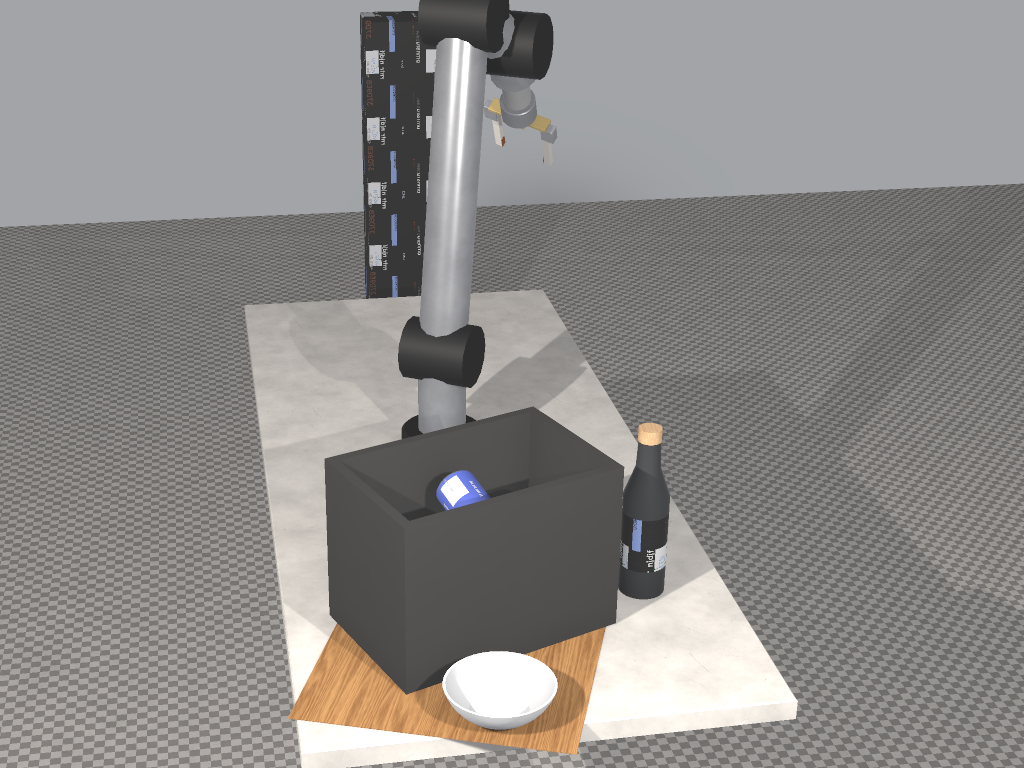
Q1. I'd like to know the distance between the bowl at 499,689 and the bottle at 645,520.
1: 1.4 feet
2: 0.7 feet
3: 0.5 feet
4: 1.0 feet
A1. 4

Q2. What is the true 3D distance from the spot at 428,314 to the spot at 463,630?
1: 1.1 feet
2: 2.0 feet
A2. 2

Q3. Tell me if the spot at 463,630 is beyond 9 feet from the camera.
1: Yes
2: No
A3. 2

